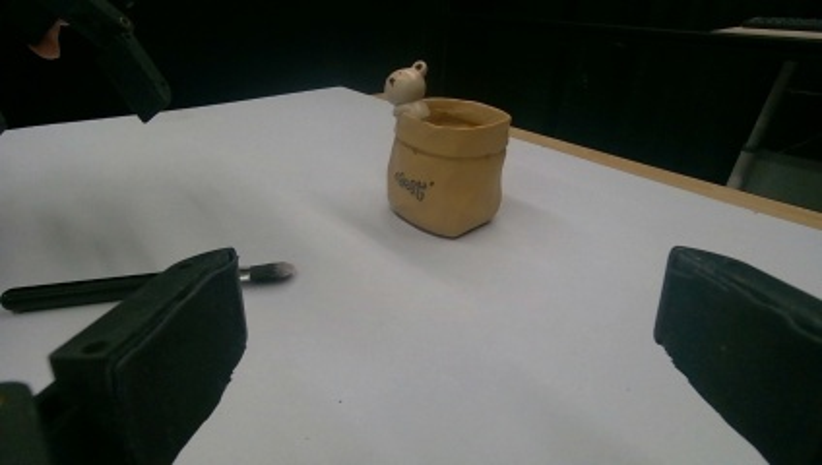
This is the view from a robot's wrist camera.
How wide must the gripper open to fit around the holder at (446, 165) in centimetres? 7.6 centimetres
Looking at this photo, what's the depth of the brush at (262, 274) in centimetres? 24.2 centimetres
